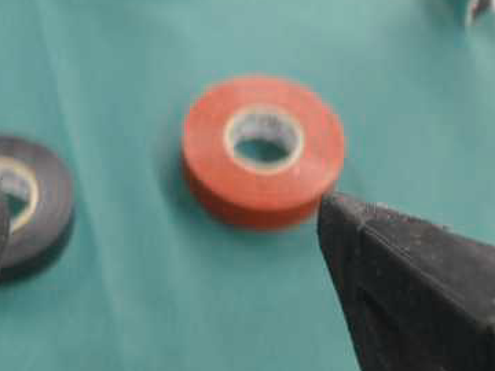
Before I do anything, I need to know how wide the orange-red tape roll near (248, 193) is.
7.3 centimetres
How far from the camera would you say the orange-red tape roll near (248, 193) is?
38.0 centimetres
